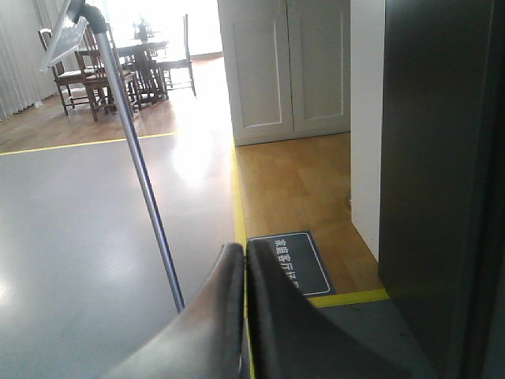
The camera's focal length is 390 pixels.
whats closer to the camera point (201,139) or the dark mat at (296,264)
dark mat at (296,264)

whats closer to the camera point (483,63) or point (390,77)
point (483,63)

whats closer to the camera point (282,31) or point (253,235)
point (253,235)

